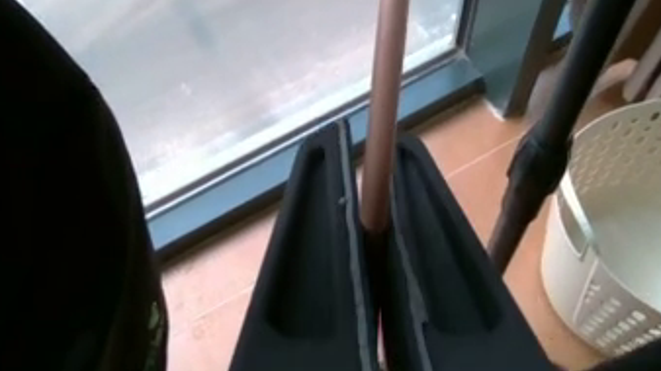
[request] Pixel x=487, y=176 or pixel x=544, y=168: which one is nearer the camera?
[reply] pixel x=544, y=168
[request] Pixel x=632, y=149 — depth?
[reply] 43.0 inches
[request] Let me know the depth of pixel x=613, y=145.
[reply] 42.5 inches
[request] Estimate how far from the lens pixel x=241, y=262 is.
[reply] 48.7 inches
